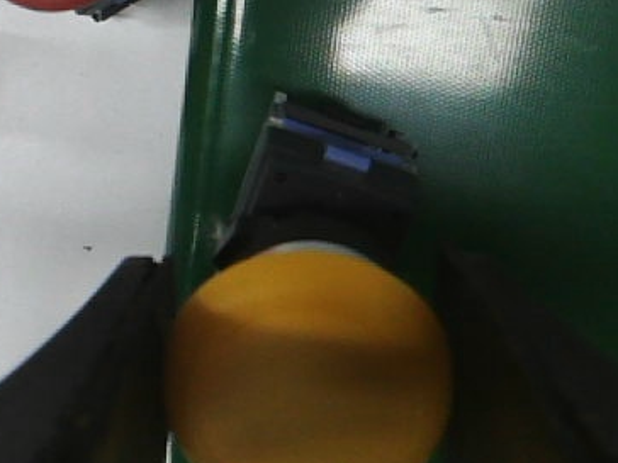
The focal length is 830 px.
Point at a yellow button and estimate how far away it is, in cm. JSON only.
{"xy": [309, 367], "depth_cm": 10.8}
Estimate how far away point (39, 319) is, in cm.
26.7
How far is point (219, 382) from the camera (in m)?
0.109
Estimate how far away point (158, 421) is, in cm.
11.3
